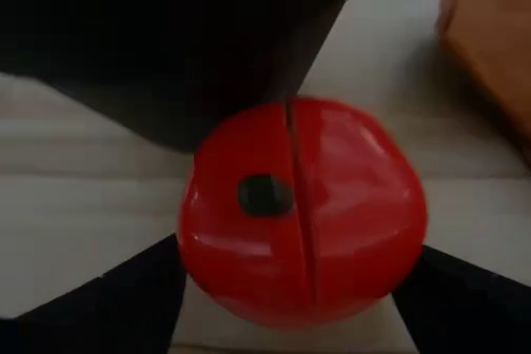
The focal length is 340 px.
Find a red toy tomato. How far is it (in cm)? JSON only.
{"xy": [302, 221], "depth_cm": 6.9}
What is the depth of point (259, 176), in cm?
6.9
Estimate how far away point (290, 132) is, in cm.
7.5
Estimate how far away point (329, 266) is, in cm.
6.8
